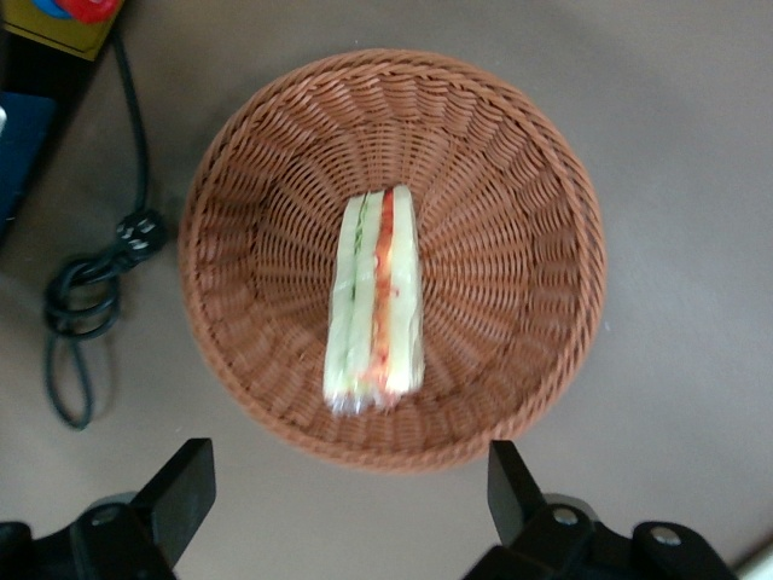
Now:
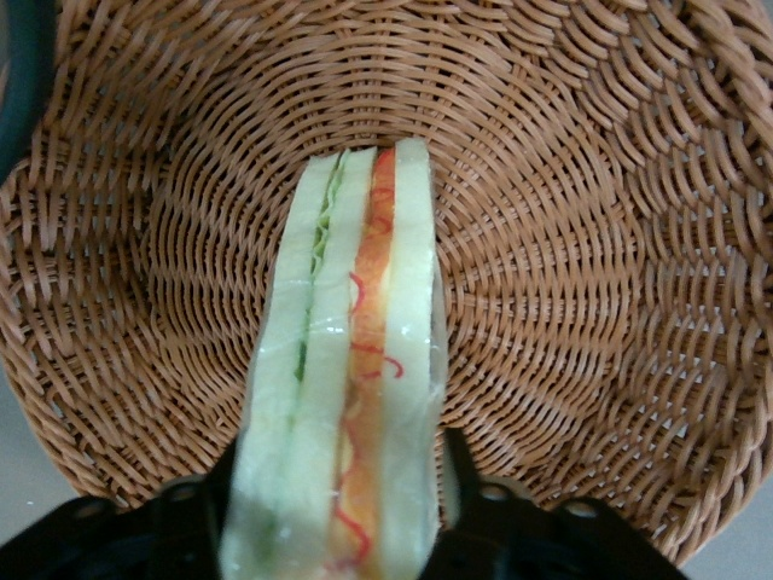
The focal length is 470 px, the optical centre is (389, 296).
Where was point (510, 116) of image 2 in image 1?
[450, 169]
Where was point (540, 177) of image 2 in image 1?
[470, 199]
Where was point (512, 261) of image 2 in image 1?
[460, 245]
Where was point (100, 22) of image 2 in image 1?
[243, 144]
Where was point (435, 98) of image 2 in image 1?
[410, 163]
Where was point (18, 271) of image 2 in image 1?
[198, 272]
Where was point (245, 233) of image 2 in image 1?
[313, 243]
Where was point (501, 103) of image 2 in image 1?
[445, 162]
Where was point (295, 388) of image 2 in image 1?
[357, 305]
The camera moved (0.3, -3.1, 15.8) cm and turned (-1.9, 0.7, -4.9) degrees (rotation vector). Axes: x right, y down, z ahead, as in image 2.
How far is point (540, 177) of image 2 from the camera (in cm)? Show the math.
Match in image 1: (470, 199)
Lens distortion: small
With the camera's turn undone = (470, 199) rotated by (1.9, -0.7, 4.9) degrees = (473, 190)
Parallax in x = 473 - 540 = -67 px
Pixels from centre = 473 - 389 = 84 px
Depth = (focal length × move right - pixels from centre × move ahead) / parallax = (470 × 0.3 - 84 × 15.8) / (-67) = (141 - 1327.2) / (-67) = -1186.2 / (-67) = 17.7 cm
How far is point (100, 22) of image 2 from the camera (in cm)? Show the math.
Match in image 1: (243, 144)
Lens distortion: small
With the camera's turn undone = (243, 144) rotated by (1.9, -0.7, 4.9) degrees = (249, 114)
Parallax in x = 249 - 100 = 149 px
Pixels from centre = 249 - 389 = -140 px
Depth = (focal length × move right - pixels from centre × move ahead) / parallax = (470 × 0.3 - (-140) × 15.8) / 149 = (141 - (-2212)) / 149 = 2353 / 149 = 15.8 cm
